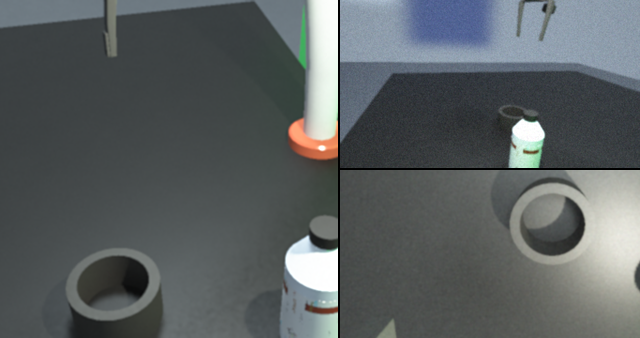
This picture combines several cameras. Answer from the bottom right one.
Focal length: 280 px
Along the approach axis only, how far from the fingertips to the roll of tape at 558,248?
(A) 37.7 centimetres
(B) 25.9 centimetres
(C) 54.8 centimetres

(B) 25.9 centimetres

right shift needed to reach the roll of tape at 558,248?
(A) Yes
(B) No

(A) Yes

